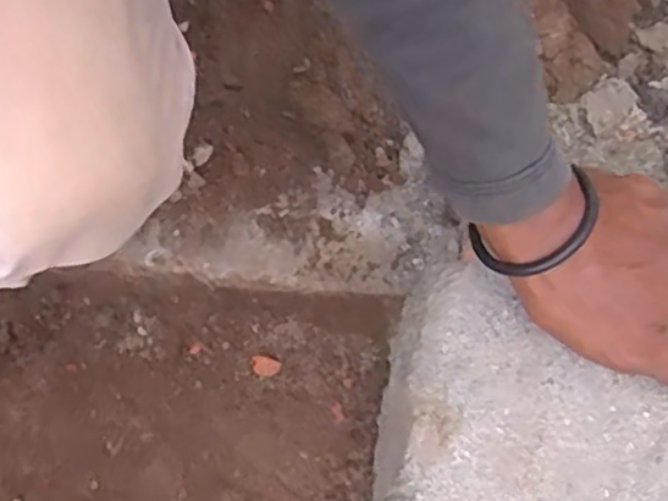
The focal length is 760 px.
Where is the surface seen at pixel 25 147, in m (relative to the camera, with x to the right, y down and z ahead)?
(-0.117, -0.039, 0.290)

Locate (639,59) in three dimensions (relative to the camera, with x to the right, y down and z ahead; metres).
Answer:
(0.223, -0.139, 0.555)

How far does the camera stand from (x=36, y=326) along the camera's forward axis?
65.5cm

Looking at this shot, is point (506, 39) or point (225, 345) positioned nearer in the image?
point (506, 39)

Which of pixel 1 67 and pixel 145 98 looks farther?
pixel 145 98

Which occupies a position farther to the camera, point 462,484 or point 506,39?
point 462,484

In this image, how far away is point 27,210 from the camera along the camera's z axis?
0.981 feet

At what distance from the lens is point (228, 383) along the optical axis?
2.092ft

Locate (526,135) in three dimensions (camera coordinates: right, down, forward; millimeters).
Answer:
(74, -44, 290)

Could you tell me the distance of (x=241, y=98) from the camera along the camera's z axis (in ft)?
1.864

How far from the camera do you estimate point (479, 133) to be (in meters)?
0.295

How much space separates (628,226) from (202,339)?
41.3cm

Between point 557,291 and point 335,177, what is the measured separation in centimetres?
28.6

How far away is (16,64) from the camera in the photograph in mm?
284

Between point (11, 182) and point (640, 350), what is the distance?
0.849 ft

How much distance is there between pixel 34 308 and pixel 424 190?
0.351m

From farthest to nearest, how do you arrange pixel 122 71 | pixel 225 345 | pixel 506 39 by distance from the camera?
pixel 225 345, pixel 122 71, pixel 506 39

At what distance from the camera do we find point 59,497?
611mm

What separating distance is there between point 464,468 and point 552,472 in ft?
0.126

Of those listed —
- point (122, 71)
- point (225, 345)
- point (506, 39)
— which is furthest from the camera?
point (225, 345)

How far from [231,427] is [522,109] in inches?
16.64

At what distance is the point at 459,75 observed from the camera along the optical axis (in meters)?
0.287

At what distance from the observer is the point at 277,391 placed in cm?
63.3
